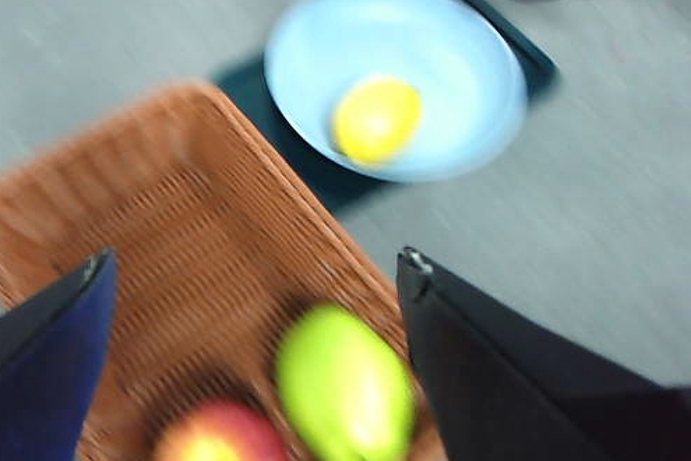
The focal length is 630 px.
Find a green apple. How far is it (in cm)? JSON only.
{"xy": [345, 384], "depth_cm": 33.2}
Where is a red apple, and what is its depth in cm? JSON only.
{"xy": [221, 440], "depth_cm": 32.3}
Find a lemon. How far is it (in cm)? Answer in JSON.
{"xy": [376, 119], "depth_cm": 47.4}
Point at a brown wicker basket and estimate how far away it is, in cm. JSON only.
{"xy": [226, 246], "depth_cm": 45.8}
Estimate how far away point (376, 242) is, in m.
0.465
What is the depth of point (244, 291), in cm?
43.7
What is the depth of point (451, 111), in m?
0.526
